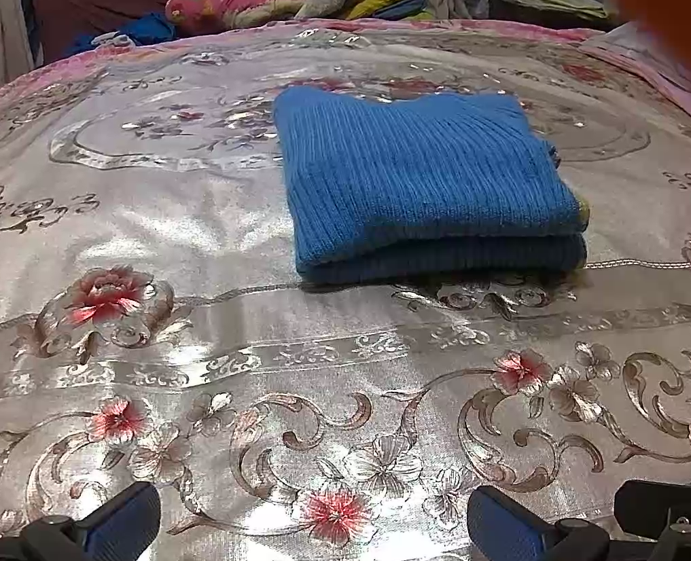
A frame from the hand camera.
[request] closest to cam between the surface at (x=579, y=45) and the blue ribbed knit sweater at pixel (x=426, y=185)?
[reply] That's the blue ribbed knit sweater at pixel (x=426, y=185).
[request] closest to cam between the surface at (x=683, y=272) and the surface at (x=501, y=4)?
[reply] That's the surface at (x=683, y=272).
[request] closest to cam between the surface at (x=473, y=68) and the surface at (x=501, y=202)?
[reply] That's the surface at (x=501, y=202).
